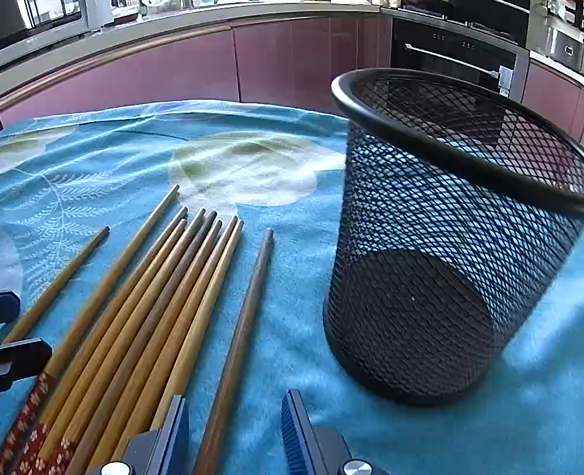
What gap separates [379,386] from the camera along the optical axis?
124 mm

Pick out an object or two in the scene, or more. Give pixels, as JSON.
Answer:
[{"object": "blue floral tablecloth", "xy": [579, 409]}, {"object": "black mesh holder", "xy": [463, 239]}]

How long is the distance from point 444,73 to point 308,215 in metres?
2.177

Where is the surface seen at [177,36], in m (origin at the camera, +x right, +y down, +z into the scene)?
(-0.265, -0.545, 0.804)

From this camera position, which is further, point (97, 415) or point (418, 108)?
point (418, 108)

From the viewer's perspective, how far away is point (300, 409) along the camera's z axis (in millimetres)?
101

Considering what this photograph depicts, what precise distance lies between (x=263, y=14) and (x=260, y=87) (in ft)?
0.905

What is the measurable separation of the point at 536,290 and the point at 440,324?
3.2cm

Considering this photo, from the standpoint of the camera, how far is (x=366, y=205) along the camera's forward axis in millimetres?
97

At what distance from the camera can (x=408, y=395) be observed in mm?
120

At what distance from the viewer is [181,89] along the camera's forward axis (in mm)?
889

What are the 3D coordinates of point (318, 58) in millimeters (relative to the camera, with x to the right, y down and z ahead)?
(149, -819, 1488)

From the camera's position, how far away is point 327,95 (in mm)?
1690

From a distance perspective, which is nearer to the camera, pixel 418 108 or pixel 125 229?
pixel 418 108

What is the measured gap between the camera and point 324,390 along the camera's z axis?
4.95 inches

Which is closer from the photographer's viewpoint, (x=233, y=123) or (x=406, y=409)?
(x=406, y=409)

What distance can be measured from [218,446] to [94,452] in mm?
46

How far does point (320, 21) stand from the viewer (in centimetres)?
138.6
